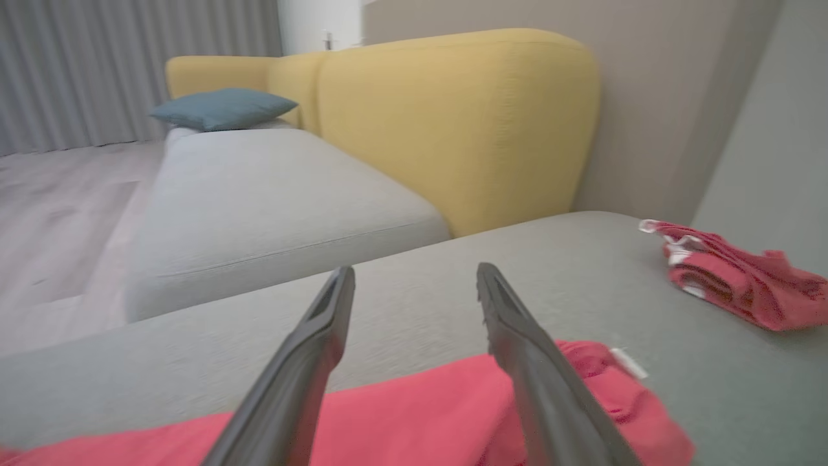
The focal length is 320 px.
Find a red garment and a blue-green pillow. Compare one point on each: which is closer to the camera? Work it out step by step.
Red garment: pixel (768, 292), depth ≈ 29.0 cm
Blue-green pillow: pixel (228, 109), depth ≈ 133.9 cm
Compare the depths: 29.0 < 133.9
Closer: red garment
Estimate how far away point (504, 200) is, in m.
0.636
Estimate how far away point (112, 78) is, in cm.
249.3
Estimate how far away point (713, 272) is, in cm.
31.9
